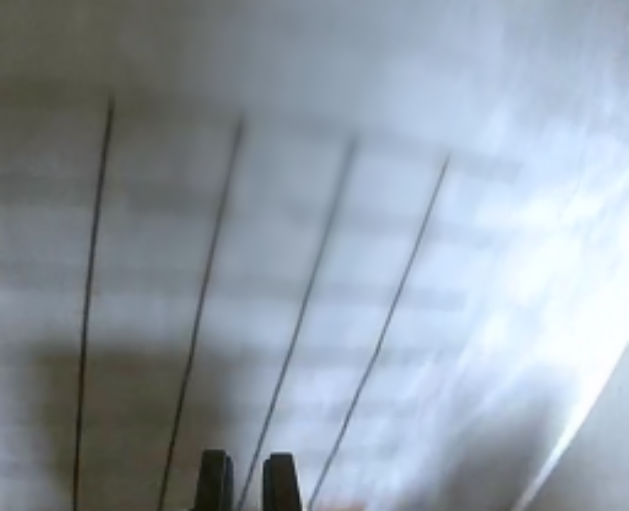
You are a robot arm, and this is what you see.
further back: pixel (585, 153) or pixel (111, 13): pixel (585, 153)
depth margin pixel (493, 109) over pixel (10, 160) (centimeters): 6
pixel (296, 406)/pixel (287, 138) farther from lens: pixel (296, 406)
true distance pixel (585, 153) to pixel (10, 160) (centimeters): 23
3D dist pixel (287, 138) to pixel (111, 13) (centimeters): 7
